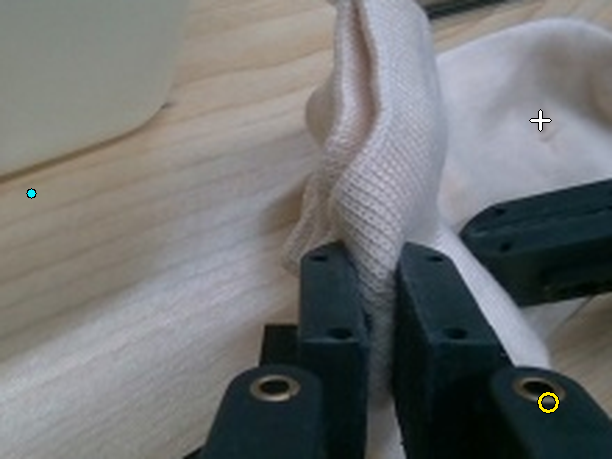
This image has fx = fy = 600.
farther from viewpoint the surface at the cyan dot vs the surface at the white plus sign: The surface at the white plus sign
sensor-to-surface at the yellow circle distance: 66 millimeters
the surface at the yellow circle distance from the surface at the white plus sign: 152 millimeters
